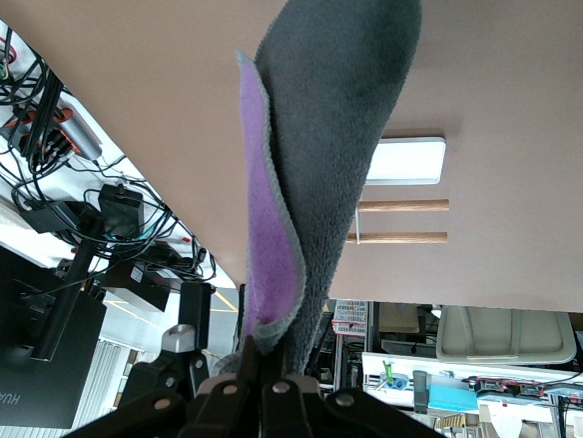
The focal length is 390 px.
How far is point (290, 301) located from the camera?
0.468 ft

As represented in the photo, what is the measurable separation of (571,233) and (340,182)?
684 mm

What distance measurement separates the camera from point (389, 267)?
87.9cm

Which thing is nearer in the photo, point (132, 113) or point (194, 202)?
point (132, 113)

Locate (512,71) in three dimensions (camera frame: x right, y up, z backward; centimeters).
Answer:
(24.0, 16.0, -41.3)

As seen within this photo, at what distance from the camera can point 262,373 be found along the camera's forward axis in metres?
0.130

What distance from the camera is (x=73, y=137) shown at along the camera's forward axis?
62.2cm

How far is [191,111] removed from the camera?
0.539 meters

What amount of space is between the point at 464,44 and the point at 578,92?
0.148m

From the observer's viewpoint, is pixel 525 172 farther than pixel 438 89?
Yes

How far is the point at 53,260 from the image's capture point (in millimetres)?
1186

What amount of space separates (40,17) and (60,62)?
6.3 centimetres

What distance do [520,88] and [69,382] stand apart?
1.197 meters

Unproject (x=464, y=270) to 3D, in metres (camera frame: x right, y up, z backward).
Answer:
(0.377, -0.112, -0.839)

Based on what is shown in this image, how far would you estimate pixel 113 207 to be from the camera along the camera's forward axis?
0.837 m

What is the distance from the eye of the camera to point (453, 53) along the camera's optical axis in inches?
15.97

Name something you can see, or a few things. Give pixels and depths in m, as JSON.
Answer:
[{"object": "towel", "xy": [319, 161], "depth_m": 0.154}]

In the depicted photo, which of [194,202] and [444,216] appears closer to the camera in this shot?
[444,216]
